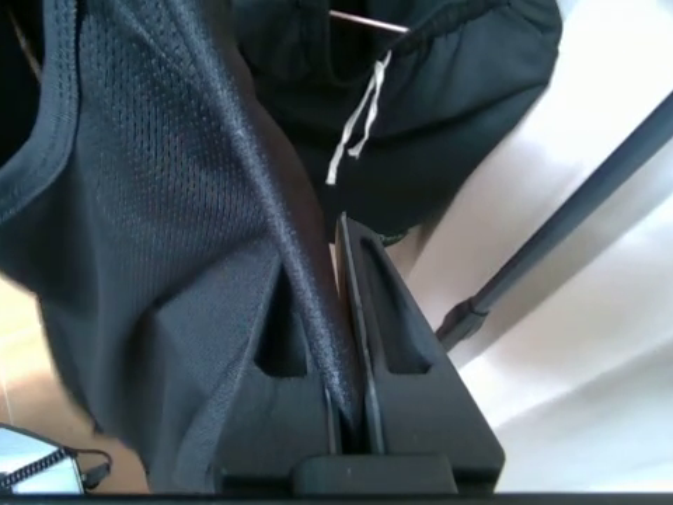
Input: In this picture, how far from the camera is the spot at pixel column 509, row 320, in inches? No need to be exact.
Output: It's roughly 28 in from the lens.
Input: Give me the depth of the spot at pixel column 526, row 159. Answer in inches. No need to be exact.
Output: Estimated at 25 in.
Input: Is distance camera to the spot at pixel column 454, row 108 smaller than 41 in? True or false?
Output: true
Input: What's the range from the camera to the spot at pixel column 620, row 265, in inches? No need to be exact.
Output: I'd estimate 22 in.
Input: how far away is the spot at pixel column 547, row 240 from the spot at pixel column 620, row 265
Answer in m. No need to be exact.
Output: Estimated: 0.22 m.
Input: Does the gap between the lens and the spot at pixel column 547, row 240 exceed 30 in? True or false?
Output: false
